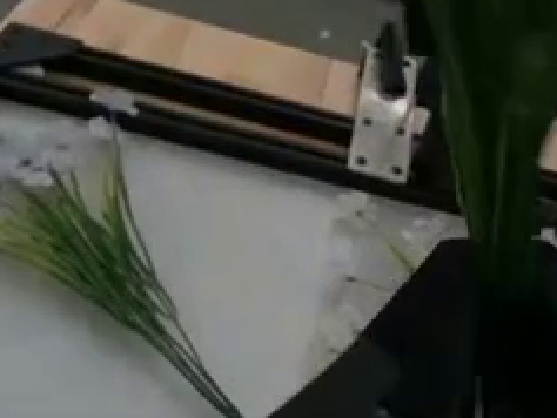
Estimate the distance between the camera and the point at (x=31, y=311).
510 mm
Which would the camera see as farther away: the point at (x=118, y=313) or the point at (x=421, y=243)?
the point at (x=421, y=243)
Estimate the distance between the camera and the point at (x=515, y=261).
92 mm
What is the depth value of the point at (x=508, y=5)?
84 mm
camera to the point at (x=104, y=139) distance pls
606 mm
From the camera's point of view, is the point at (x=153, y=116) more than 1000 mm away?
no
